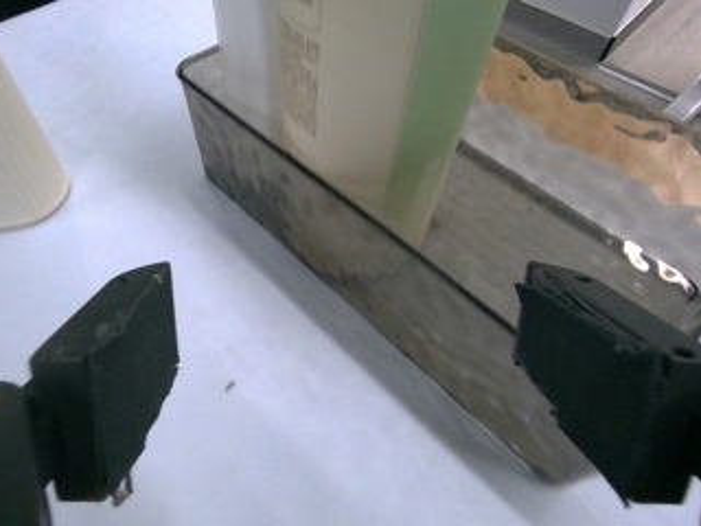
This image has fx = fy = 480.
### point (145, 86) further from lens than the tray at (358, 272)
Write 1 for yes and 0 for no.
1

### Identify the one closer to the camera: point (384, 382) or point (575, 336).
point (575, 336)

